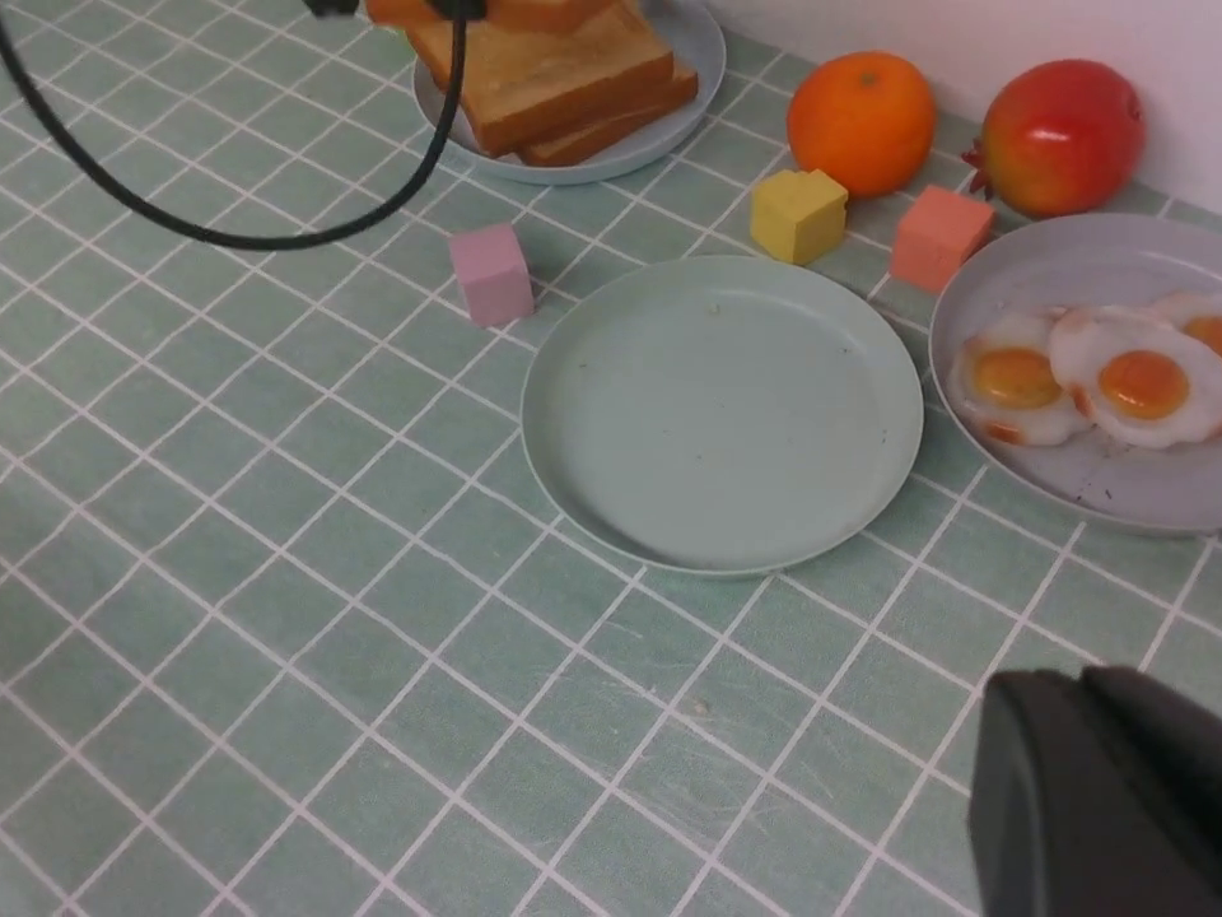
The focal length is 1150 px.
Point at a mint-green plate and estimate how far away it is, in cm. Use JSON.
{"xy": [719, 409], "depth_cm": 55.5}
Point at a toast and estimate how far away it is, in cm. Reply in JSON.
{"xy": [578, 144], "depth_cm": 65.3}
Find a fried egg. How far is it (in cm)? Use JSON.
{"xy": [1150, 386], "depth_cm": 52.1}
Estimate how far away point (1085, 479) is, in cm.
51.4
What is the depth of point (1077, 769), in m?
0.093
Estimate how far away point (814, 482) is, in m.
0.527
